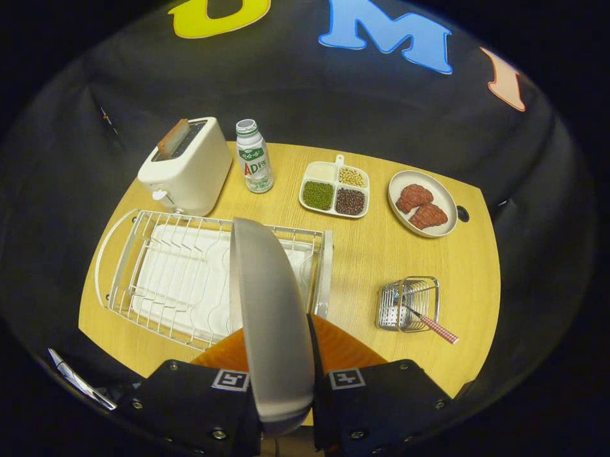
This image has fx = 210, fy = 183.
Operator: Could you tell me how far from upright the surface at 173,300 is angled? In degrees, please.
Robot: approx. 89°
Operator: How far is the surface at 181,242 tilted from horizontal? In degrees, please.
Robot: approx. 2°
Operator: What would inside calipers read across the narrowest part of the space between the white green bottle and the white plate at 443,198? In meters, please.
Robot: approx. 0.255 m
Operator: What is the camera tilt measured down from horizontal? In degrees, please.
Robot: approx. 65°
